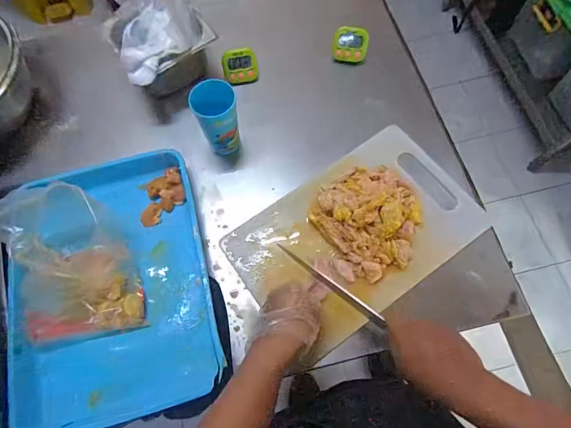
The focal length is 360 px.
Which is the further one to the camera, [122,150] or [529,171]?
[529,171]

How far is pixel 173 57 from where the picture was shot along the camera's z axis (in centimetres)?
63.3

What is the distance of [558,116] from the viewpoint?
1.427 meters

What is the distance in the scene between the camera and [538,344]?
4.221 ft

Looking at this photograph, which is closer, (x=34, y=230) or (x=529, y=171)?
(x=34, y=230)

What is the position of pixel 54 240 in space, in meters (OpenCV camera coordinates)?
(-0.357, 0.042, 0.543)

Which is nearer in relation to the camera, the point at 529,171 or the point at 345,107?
the point at 345,107

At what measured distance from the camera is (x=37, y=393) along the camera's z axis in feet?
1.637

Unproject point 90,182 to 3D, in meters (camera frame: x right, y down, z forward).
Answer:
(-0.317, -0.051, 0.579)

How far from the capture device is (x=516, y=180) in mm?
1581

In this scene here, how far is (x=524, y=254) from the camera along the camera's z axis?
5.027 ft

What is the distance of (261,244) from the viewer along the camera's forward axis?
61.0 centimetres

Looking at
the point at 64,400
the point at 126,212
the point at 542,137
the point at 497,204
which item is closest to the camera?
the point at 64,400

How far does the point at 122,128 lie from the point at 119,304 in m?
0.382

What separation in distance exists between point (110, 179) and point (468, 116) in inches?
63.16

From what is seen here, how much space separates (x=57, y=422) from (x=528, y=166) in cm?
175.6

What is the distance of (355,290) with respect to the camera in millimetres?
590

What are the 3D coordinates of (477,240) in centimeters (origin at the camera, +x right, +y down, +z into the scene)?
(31.4, 4.5, 61.3)

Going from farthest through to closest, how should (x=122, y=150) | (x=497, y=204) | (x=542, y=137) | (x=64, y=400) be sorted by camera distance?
(x=497, y=204) > (x=542, y=137) > (x=122, y=150) > (x=64, y=400)

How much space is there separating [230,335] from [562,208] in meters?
1.448

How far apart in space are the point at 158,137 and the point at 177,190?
0.199 m

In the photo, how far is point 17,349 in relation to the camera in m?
0.508

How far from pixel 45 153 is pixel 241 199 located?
1.272ft
